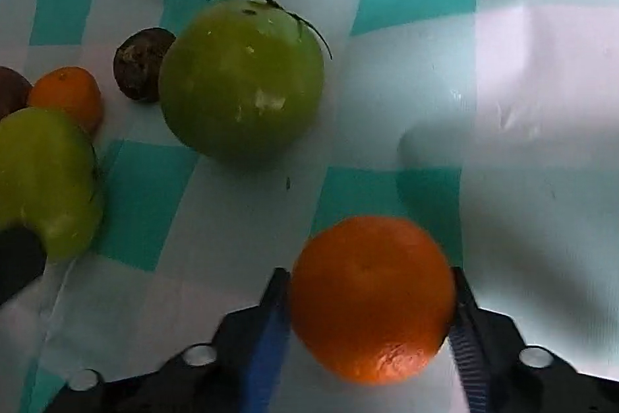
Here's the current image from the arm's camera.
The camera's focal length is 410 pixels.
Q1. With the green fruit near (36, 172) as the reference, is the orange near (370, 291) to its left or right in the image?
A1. right

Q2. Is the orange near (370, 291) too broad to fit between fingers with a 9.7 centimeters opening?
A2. no

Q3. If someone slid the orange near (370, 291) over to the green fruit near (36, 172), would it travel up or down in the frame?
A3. up

